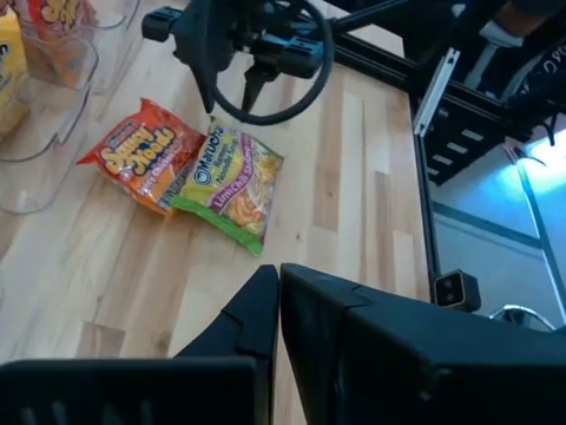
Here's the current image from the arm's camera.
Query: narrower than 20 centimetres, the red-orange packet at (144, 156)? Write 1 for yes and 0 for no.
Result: 1
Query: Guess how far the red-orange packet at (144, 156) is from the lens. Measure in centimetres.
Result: 42 centimetres
